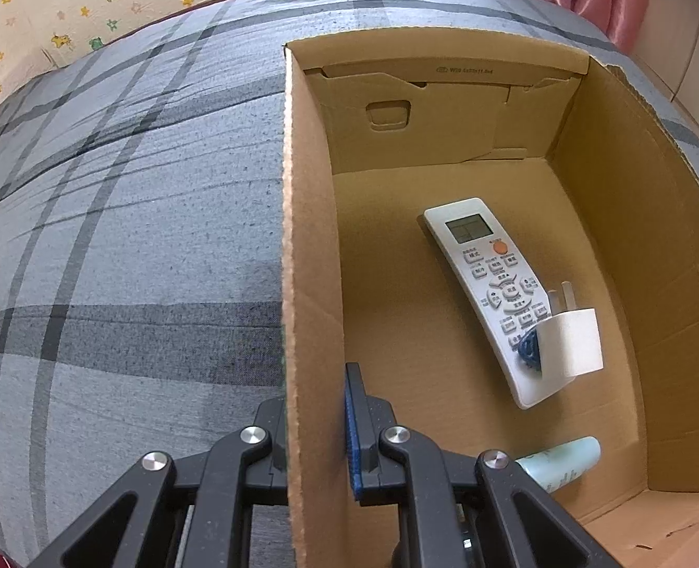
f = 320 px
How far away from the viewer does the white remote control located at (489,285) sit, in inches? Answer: 6.7 inches
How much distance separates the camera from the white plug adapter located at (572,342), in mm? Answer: 116 millimetres
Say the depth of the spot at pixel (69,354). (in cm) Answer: 18.3 centimetres
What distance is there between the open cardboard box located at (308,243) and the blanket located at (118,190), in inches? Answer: 11.5 inches
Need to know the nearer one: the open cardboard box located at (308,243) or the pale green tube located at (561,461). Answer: the open cardboard box
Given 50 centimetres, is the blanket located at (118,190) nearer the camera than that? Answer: yes
